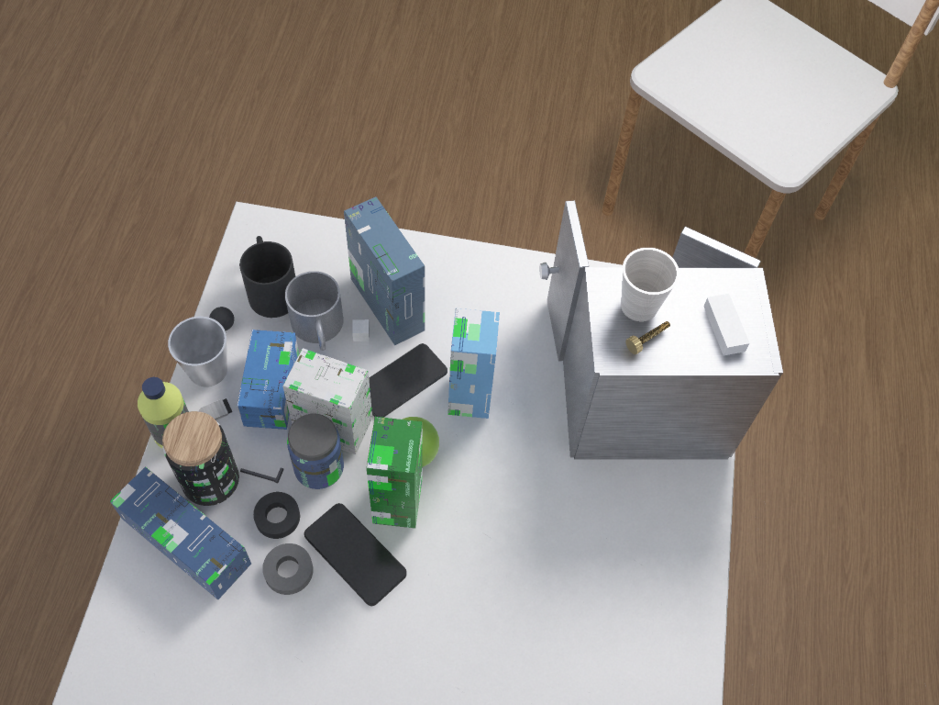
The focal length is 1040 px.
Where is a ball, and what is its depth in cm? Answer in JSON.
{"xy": [223, 317], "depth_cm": 166.7}
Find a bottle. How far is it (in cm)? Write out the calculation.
Location: (160, 406)
Edge pixels: (143, 419), (183, 399)
Apparent span = √((183 − 143)² + (419 − 399)²) = 45 px
Actual span ≈ 6.1 cm
Distance from the camera = focal length × actual span ÷ apparent span = 1040 × 6.1 ÷ 45 = 141.0 cm
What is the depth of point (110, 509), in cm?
216.9
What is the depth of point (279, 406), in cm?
155.5
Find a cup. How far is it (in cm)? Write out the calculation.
Location: (647, 278)
Edge pixels: (648, 319), (652, 248)
Apparent span = √((652 − 648)² + (319 − 248)²) = 71 px
Actual span ≈ 9.5 cm
Distance from the camera = focal length × actual span ÷ apparent span = 1040 × 9.5 ÷ 71 = 139.2 cm
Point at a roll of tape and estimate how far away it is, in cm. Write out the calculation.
Location: (282, 556)
Edge pixels: (264, 577), (311, 561)
Apparent span = √((311 − 264)² + (577 − 561)²) = 50 px
Actual span ≈ 6.9 cm
Distance from the camera = focal length × actual span ÷ apparent span = 1040 × 6.9 ÷ 50 = 143.5 cm
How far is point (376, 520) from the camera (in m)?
1.529
